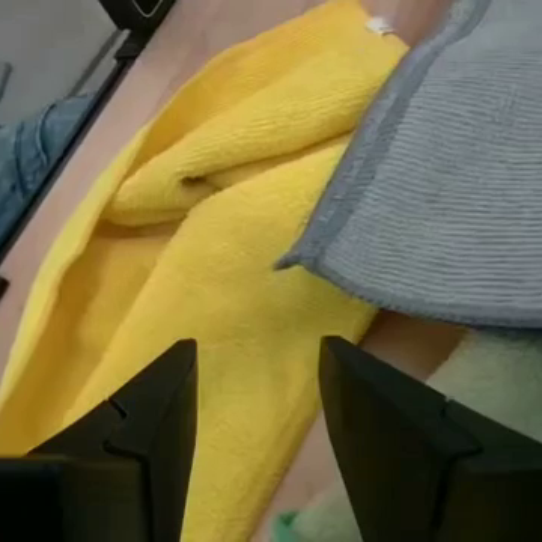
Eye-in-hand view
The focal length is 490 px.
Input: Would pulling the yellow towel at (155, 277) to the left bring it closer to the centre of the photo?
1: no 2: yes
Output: 1: no
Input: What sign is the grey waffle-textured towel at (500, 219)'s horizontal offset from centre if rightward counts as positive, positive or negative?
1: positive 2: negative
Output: 1: positive
